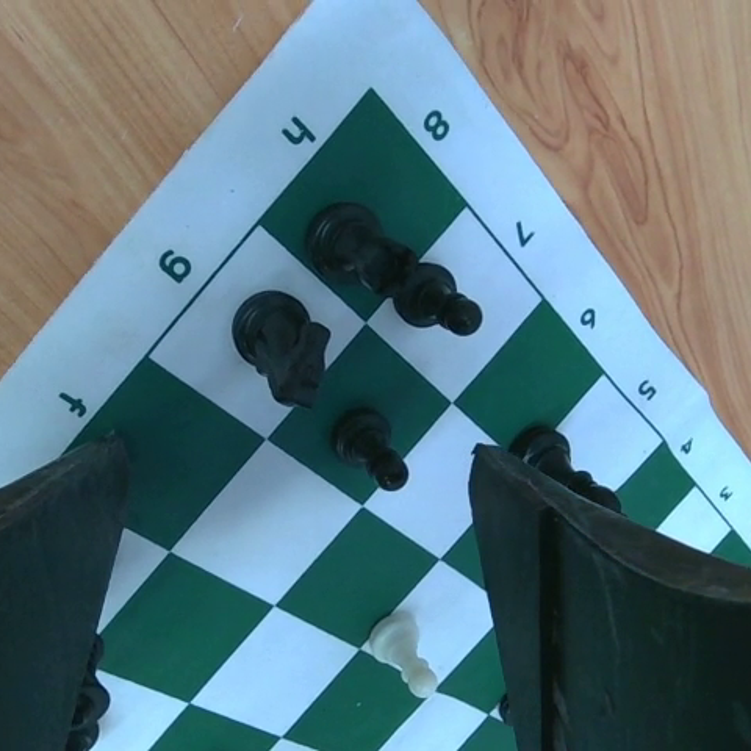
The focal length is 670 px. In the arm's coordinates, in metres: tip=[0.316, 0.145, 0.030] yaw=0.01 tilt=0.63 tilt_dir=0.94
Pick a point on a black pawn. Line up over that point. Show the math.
Black pawn: pixel (363, 431)
Where the gripper would land: (272, 423)
Error right in the image ≈ 0.023 m
Error up in the image ≈ -0.005 m
Image right, in the arm's axes = (cos(yaw), sin(yaw)) = (cos(0.01), sin(0.01)) = (1.000, 0.010)
Image up, in the arm's axes = (-sin(yaw), cos(yaw)) = (-0.010, 1.000)
Move = error right × image right + error up × image up = 0.023 × (1.000, 0.010) + (-0.005) × (-0.010, 1.000) = (0.023, -0.005) m
Goal = tip + move = (0.316, 0.145) + (0.023, -0.005) = (0.339, 0.140) m
Distance to move = √(0.023² + (-0.005)²) = 0.024 m
Lined up before the move (within 0.02 m)? 0.024 ≥ 0.02, so no
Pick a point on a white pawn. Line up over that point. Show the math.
White pawn: pixel (395, 637)
Where the gripper would land: (272, 423)
Error right in the image ≈ 0.034 m
Error up in the image ≈ -0.078 m
Image right, in the arm's axes = (cos(yaw), sin(yaw)) = (cos(0.01), sin(0.01)) = (1.000, 0.010)
Image up, in the arm's axes = (-sin(yaw), cos(yaw)) = (-0.010, 1.000)
Move = error right × image right + error up × image up = 0.034 × (1.000, 0.010) + (-0.078) × (-0.010, 1.000) = (0.035, -0.078) m
Goal = tip + move = (0.316, 0.145) + (0.035, -0.078) = (0.351, 0.067) m
Distance to move = √(0.035² + (-0.078)²) = 0.085 m
Lined up before the move (within 0.02 m)? 0.085 ≥ 0.02, so no
